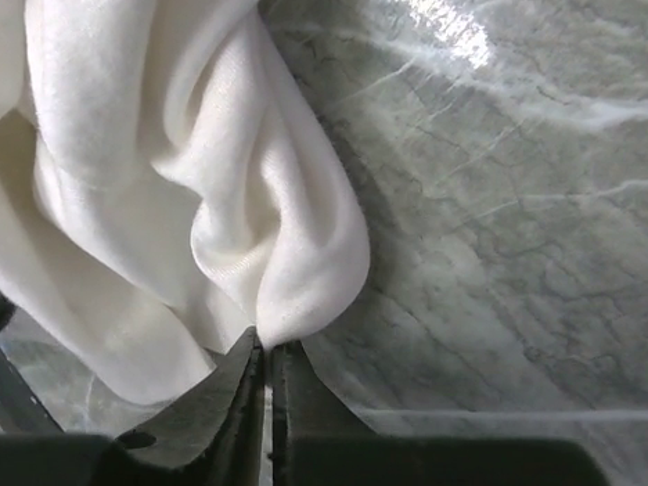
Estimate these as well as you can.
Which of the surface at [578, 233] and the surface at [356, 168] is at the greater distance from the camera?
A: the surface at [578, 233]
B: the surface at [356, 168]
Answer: B
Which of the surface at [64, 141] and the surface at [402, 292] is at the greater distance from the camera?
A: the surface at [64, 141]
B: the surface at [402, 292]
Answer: B
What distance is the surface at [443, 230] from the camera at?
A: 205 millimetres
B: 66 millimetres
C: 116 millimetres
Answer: C
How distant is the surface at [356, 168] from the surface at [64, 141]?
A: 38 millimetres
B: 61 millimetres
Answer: B
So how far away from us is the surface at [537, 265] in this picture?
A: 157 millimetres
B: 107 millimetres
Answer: B
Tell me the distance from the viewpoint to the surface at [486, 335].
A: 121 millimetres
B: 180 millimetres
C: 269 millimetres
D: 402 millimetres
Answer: A
